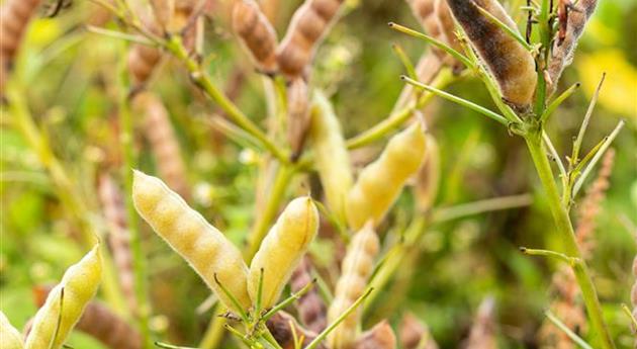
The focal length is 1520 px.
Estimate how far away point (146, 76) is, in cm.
55.2
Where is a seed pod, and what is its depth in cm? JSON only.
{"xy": [192, 238], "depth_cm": 40.8}
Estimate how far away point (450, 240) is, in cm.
74.9
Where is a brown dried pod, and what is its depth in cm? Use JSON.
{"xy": [117, 235], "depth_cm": 59.6}
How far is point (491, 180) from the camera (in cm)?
81.1
